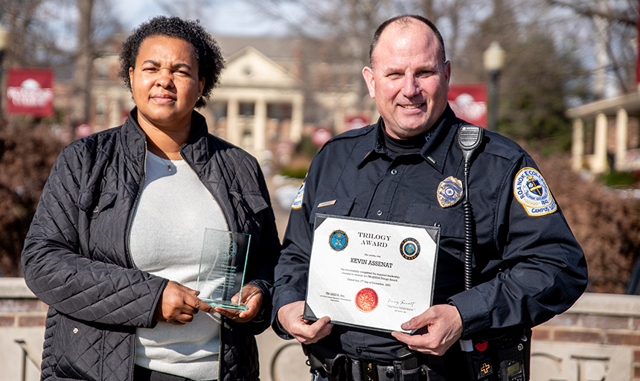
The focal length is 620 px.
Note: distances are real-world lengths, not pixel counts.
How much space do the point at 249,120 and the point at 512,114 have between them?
49970 millimetres

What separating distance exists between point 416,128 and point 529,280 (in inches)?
29.4

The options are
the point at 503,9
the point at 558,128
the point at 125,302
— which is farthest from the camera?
the point at 558,128

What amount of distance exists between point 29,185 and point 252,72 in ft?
213

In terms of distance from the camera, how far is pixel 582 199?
8000 millimetres

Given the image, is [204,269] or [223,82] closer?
[204,269]

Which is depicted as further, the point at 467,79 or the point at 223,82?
the point at 223,82

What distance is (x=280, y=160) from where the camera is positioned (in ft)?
143

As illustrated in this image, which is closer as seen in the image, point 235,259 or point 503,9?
point 235,259

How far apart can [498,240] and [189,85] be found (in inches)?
57.8

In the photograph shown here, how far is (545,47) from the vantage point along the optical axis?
653 inches

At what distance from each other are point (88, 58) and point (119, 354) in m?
21.9

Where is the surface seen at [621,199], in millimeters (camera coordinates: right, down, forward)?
(3896, 120, 8055)

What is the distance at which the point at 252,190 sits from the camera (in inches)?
114

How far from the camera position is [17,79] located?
1345cm

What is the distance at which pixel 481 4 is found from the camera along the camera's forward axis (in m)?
17.7

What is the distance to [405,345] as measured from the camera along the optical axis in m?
2.40

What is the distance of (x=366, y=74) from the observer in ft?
9.09

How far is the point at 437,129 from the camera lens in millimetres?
2580

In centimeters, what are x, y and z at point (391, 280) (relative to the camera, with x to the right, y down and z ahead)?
(26, 33, 229)

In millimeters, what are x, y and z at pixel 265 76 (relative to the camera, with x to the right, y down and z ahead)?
(-6231, -13013, 71062)

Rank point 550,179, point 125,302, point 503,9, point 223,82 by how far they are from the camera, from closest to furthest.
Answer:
point 125,302 → point 550,179 → point 503,9 → point 223,82

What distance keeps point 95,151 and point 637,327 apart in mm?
3537
